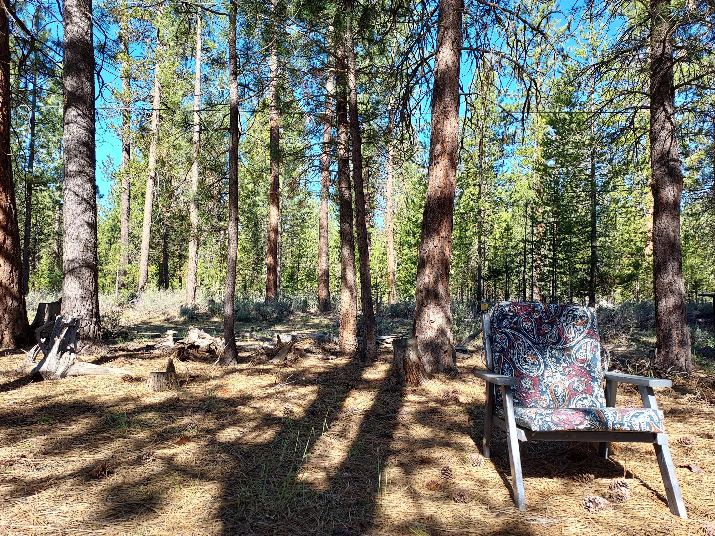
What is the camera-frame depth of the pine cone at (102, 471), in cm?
253.8
